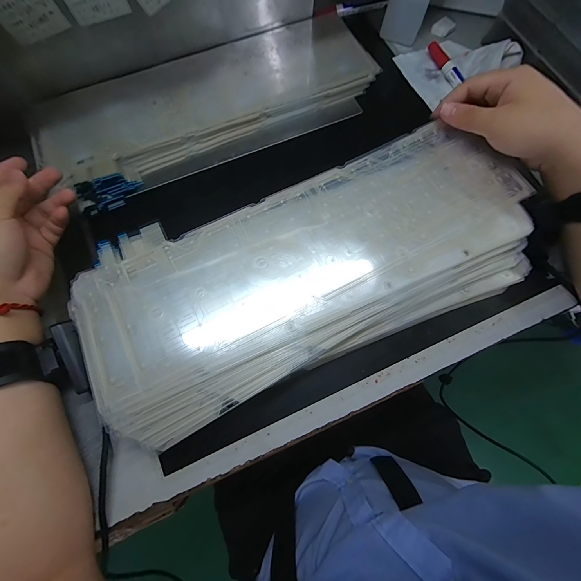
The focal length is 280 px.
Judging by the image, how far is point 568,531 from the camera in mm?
191

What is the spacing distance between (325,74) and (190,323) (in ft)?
1.249

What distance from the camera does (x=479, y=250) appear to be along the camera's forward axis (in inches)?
11.00

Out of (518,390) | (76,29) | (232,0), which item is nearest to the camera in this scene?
(76,29)

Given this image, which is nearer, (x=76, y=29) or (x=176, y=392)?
(x=176, y=392)

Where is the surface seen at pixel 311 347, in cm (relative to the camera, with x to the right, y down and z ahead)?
(1.9, 5.3, 26.3)

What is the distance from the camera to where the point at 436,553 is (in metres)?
0.232

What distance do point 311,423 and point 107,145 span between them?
40.3 centimetres

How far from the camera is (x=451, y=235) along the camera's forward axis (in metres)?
0.283

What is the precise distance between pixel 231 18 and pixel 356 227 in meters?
0.341

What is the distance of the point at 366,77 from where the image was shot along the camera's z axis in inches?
15.19

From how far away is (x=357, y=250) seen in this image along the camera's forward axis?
28.1cm

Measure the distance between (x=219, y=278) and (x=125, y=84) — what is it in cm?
32.1

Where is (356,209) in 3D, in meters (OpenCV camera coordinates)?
(0.068, -0.084, 0.293)

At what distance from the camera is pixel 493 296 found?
318 mm

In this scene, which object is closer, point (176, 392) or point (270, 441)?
point (176, 392)

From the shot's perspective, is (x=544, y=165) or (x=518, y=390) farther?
(x=518, y=390)

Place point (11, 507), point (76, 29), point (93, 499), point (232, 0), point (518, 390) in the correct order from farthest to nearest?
1. point (518, 390)
2. point (232, 0)
3. point (76, 29)
4. point (93, 499)
5. point (11, 507)

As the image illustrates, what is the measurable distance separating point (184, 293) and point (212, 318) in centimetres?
3.6

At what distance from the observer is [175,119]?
0.360 meters

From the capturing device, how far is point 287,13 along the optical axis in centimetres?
39.6

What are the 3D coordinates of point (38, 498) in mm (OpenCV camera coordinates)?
(-194, 161, 219)

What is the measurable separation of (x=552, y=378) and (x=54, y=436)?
1540 millimetres
